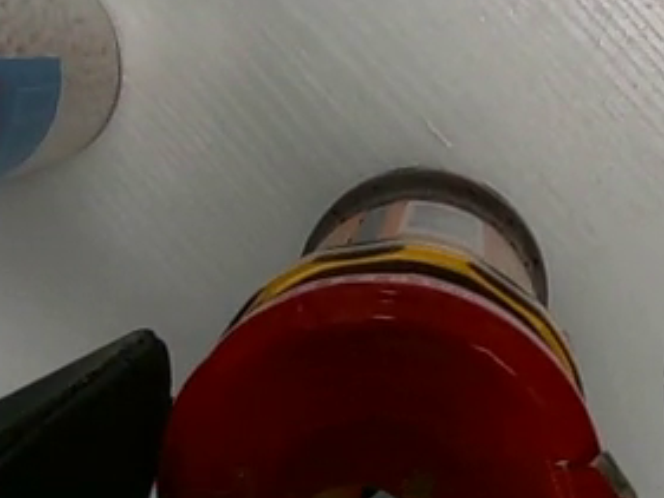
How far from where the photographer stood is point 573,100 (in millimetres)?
245

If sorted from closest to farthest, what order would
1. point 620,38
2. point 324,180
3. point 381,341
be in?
point 381,341 < point 620,38 < point 324,180

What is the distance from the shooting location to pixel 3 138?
20.8cm

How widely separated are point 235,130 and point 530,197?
0.08 meters

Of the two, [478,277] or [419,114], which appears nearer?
[478,277]

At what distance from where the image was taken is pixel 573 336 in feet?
0.85

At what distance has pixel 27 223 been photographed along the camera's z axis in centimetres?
27.6

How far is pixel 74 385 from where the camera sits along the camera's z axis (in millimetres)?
121

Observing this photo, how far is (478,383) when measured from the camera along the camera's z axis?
0.12 meters

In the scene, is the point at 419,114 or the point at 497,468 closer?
the point at 497,468

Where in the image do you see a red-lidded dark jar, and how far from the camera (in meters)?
[386, 485], 0.128 meters

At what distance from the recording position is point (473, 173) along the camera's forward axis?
0.25 m

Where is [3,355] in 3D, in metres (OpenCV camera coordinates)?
(-0.096, 0.031, 0.286)

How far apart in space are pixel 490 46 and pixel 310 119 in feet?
0.17

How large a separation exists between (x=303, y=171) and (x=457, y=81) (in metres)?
0.05

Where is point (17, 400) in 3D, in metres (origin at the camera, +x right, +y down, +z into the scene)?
(-0.037, 0.018, 0.116)

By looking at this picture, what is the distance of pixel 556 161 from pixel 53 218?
0.14 metres

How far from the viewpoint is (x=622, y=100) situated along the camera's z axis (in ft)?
0.80
